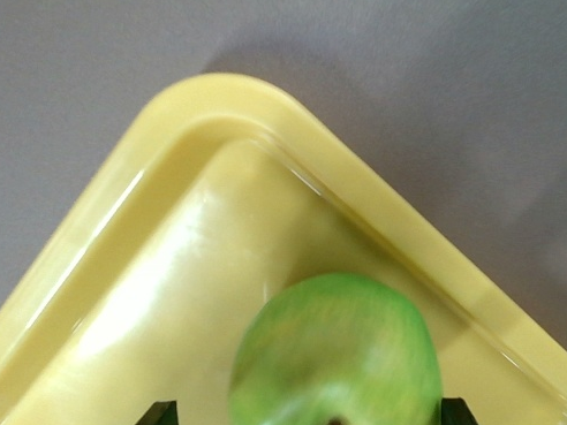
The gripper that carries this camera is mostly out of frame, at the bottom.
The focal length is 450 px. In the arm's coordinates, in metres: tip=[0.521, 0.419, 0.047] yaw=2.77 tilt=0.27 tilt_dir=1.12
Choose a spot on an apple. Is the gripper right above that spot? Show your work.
Apple: pixel (335, 420)
Spot straight below the gripper: (311, 408)
Gap right in the picture ≈ 0.010 m
Gap up in the picture ≈ 0.015 m (as if seen from straight overhead; perspective puts the point's pixel below the landing spot)
Picture right, in the arm's axes = (cos(yaw), sin(yaw)) = (cos(2.77), sin(2.77)) = (-0.932, 0.363)
Picture up, in the arm's axes = (-sin(yaw), cos(yaw)) = (-0.363, -0.932)
Move = gap right * picture right + gap up * picture up = 0.010 * (-0.932, 0.363) + 0.015 * (-0.363, -0.932) = (-0.015, -0.010) m
Target = tip + move = (0.521, 0.419) + (-0.015, -0.010) = (0.506, 0.409) m
Distance to move = sqrt((-0.015)^2 + (-0.010)^2) = 0.018 m
Lined up (within 0.02 m)? 0.018 < 0.02, so yes
